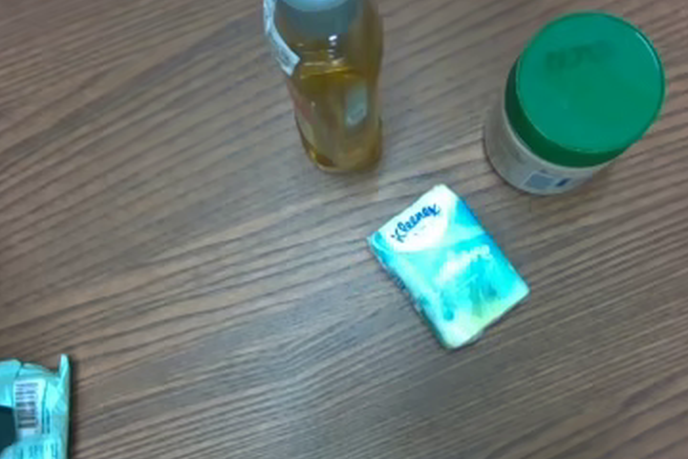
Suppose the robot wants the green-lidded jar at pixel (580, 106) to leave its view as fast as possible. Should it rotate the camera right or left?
left

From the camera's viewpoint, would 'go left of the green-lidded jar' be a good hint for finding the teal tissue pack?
yes

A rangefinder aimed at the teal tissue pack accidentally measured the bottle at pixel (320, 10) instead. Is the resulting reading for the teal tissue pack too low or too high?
too low

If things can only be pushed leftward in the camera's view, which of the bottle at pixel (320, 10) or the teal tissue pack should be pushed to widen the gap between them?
the bottle

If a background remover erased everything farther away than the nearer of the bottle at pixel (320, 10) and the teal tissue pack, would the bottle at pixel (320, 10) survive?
yes

